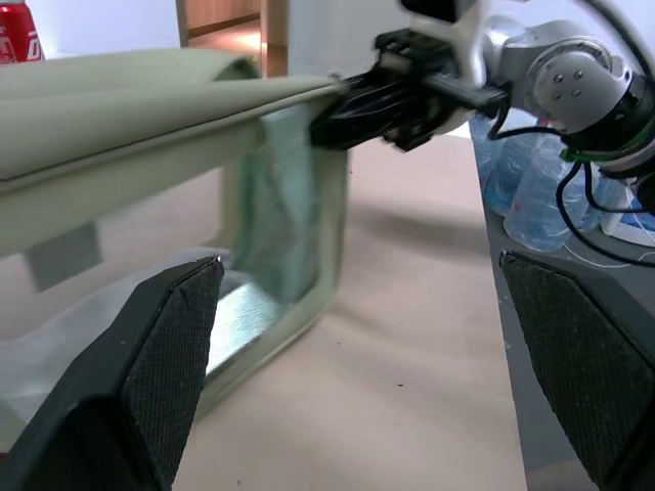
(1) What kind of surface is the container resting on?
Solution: A flat, pale pinkish-beige tabletop
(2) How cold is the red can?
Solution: Can't tell from the photo
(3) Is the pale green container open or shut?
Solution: Open
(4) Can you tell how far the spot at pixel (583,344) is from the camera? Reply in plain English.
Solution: Its depth is about 2.8 inches.
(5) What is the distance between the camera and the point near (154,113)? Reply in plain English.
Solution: 5.0 inches.
